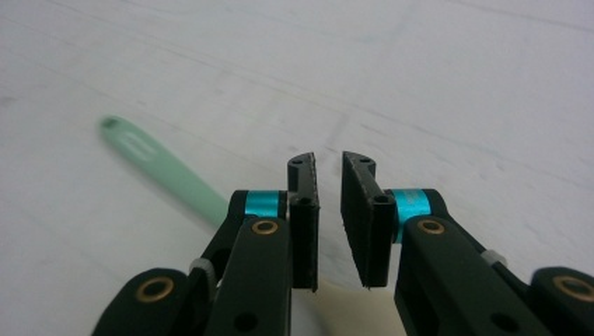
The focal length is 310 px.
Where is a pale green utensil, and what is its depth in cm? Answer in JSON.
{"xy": [136, 146], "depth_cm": 15.5}
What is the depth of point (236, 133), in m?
0.156
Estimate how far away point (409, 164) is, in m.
0.142
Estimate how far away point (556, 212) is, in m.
0.127
